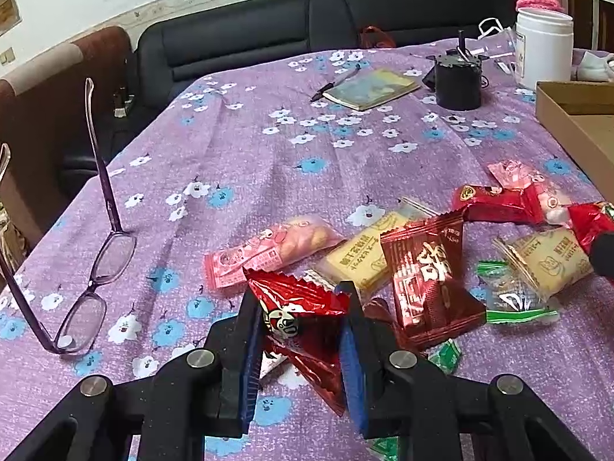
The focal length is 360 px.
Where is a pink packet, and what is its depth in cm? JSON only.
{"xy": [279, 246], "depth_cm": 22.7}
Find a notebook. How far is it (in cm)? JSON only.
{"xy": [372, 89], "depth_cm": 44.5}
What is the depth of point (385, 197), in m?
0.27
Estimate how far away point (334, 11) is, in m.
1.29
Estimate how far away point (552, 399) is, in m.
0.12
